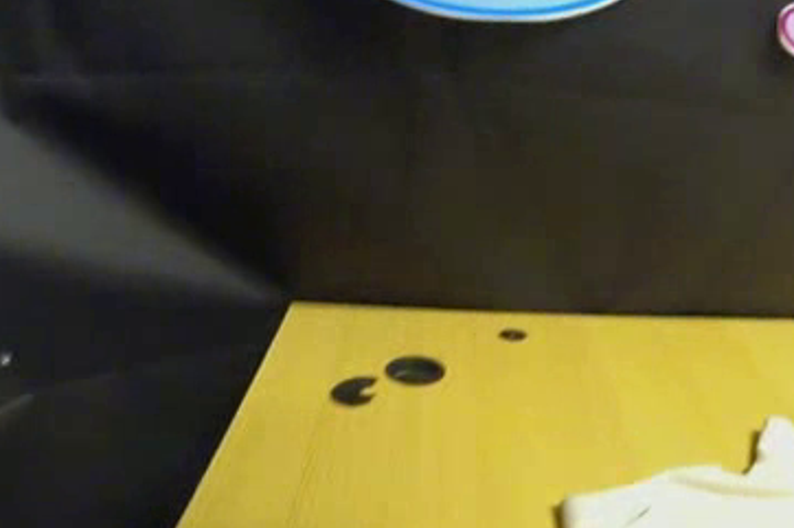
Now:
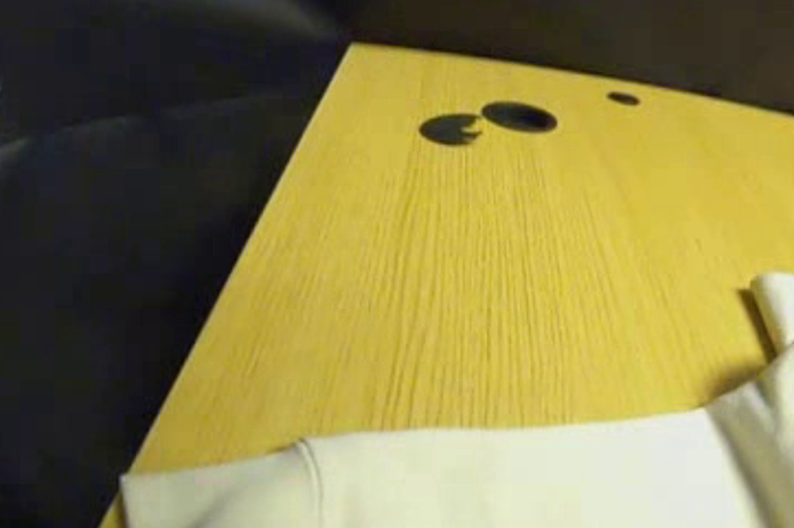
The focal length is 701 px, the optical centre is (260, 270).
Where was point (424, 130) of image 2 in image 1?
[334, 394]
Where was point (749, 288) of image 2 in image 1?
[559, 506]
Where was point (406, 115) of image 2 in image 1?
[322, 381]
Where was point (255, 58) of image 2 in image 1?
[213, 320]
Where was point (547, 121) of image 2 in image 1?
[437, 371]
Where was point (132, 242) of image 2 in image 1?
[123, 468]
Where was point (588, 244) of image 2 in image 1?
[442, 479]
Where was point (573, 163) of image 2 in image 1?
[452, 410]
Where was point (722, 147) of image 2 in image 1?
[590, 367]
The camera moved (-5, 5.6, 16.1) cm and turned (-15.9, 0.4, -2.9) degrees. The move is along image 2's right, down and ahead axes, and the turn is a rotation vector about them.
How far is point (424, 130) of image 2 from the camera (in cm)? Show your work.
Same point in image 1: (334, 394)
Lens distortion: too large to triangulate
Estimated depth ~ 45.3 cm
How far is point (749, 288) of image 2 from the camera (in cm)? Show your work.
Same point in image 1: (559, 506)
Lens distortion: too large to triangulate
Estimated depth ~ 30.4 cm
